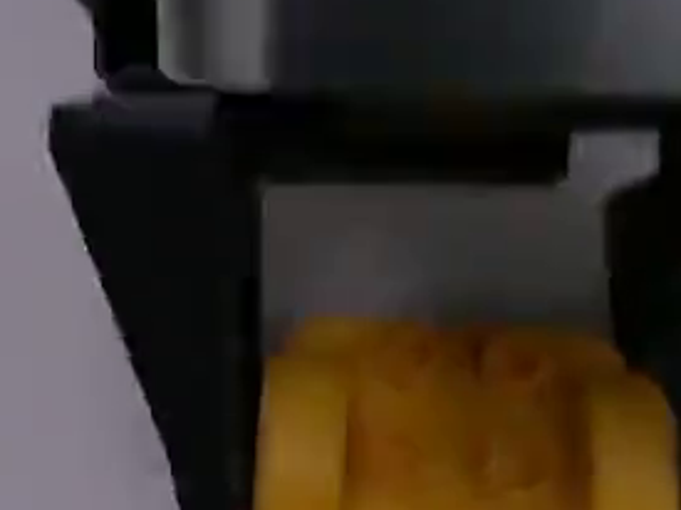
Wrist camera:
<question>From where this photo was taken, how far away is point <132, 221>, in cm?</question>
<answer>11.2 centimetres.</answer>
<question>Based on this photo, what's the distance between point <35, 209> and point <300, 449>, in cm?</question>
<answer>9.8 centimetres.</answer>
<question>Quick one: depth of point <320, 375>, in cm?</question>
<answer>12.7 centimetres.</answer>
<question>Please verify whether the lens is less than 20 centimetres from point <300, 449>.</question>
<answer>Yes.</answer>
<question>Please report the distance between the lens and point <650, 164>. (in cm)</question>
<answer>19.7 centimetres.</answer>
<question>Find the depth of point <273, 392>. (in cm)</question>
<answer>12.5 centimetres.</answer>
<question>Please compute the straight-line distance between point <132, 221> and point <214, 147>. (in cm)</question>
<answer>1.3 centimetres.</answer>
